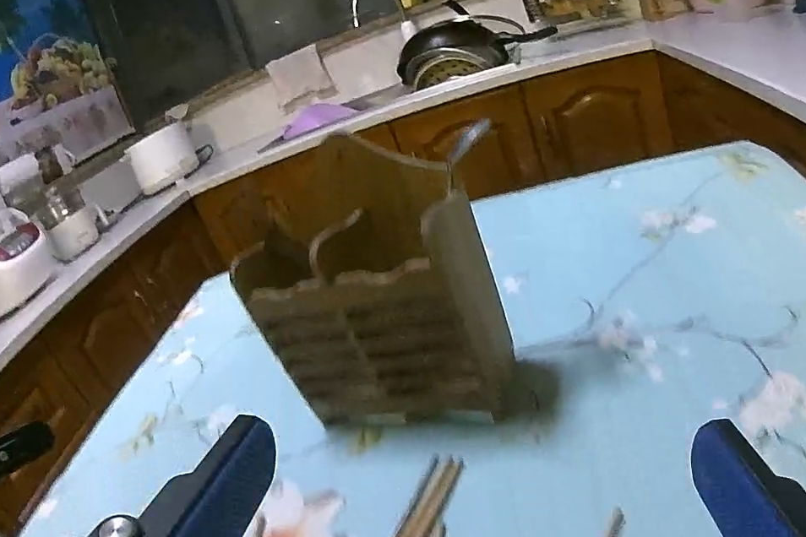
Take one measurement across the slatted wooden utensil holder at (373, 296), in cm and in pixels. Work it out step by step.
Physical size ~ 18.5 cm
Edge pixels: (320, 145), (405, 413)
Apparent size = sqrt((405 - 320)**2 + (413 - 145)**2) = 281 px
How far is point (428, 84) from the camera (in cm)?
137.9
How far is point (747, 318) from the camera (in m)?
0.321
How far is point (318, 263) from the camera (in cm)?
28.9
